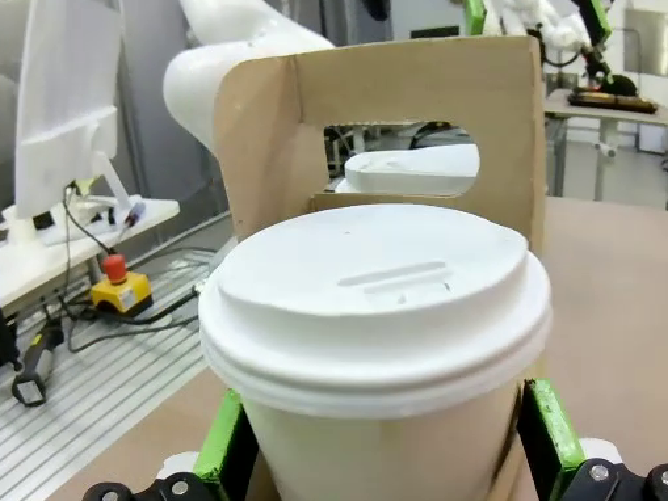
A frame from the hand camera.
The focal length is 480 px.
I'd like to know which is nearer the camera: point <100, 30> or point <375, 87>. point <375, 87>
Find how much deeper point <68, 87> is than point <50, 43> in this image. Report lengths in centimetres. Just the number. 14
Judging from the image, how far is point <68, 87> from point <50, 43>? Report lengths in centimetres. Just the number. 14
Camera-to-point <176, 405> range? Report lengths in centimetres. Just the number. 33
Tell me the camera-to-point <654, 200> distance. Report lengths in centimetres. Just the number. 309
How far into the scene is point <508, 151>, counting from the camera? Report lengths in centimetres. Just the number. 14
